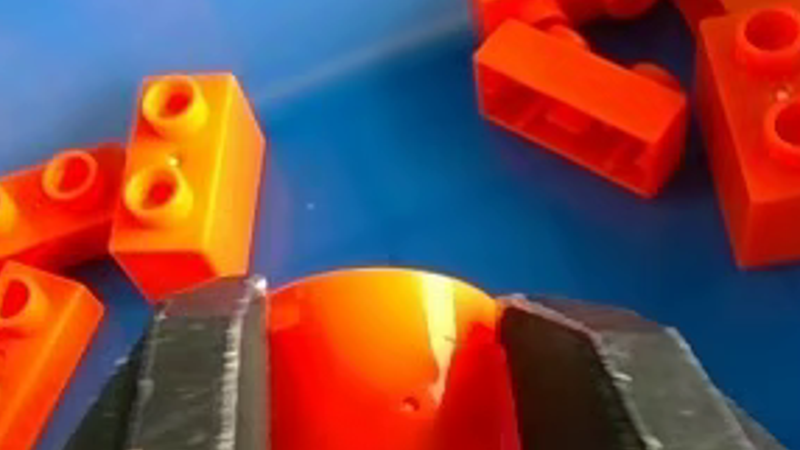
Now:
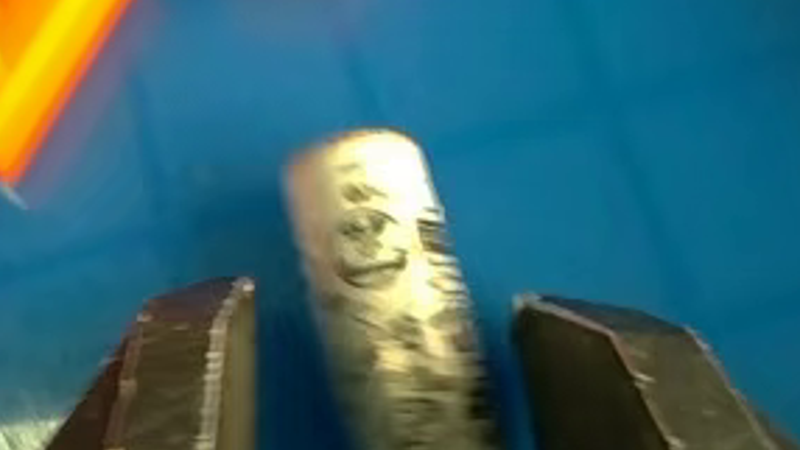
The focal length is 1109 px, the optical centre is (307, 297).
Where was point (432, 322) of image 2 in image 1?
moved
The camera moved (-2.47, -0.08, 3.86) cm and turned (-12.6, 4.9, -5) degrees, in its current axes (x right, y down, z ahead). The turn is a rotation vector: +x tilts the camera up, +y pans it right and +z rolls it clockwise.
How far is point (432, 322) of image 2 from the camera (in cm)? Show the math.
In image 1: it moved, so can't triangulate
Depth ≈ 10.2 cm
